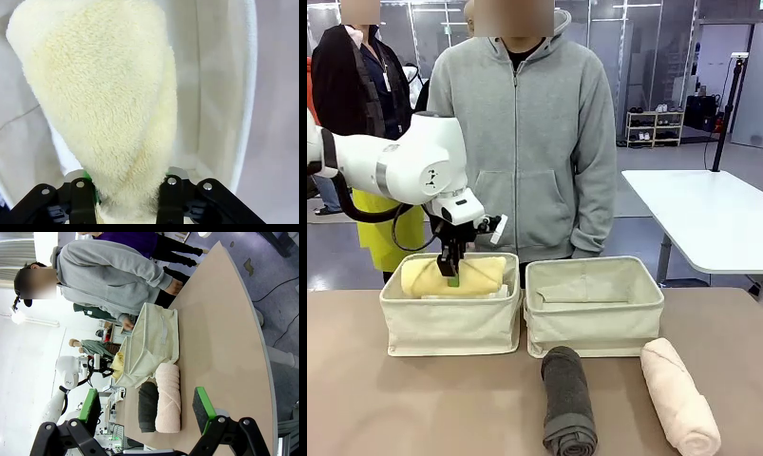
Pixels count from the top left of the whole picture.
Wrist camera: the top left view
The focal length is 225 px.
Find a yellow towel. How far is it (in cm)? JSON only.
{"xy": [99, 85], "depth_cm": 9.3}
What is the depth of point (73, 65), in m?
0.090
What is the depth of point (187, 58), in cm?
25.2
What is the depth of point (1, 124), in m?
0.209
